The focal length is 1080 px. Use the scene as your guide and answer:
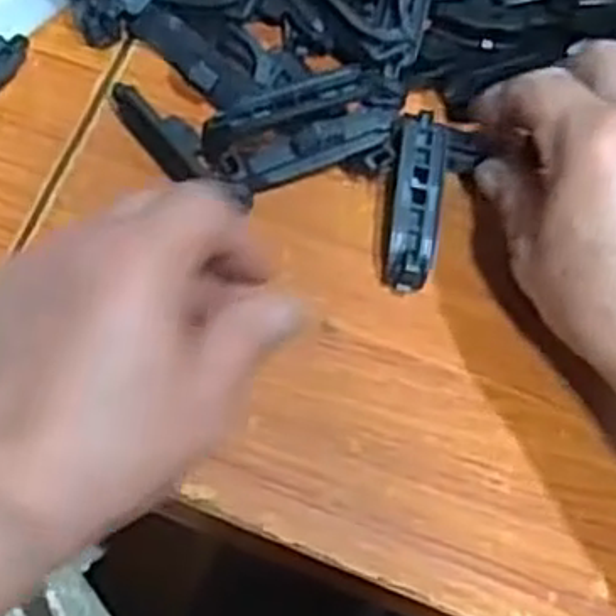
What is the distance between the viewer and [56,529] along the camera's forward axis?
11.08 inches

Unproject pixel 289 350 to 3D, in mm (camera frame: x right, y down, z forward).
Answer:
(-8, 16, 418)

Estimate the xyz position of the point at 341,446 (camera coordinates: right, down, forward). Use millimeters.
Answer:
(11, 51, 407)

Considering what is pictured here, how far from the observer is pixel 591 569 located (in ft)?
1.329

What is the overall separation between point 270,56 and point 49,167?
10.6 centimetres

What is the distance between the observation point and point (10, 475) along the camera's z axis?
0.919ft

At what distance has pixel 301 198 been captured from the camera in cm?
45.1

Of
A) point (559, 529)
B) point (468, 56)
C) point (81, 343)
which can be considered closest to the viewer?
point (81, 343)

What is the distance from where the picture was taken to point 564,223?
1.211 ft

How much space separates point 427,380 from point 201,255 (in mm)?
134

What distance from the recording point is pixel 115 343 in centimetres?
29.4

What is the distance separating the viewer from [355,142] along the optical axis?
444 millimetres

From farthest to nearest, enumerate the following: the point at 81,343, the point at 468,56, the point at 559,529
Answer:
the point at 468,56, the point at 559,529, the point at 81,343

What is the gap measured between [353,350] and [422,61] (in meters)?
0.135

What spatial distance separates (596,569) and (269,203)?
0.600ft

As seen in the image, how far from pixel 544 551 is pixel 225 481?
11.6 cm

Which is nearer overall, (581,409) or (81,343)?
(81,343)

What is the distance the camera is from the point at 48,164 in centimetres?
43.5

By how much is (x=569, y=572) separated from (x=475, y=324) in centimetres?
9.8

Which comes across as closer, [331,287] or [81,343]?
[81,343]

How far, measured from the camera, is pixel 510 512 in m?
0.410

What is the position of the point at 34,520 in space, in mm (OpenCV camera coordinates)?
(-72, 56, 279)
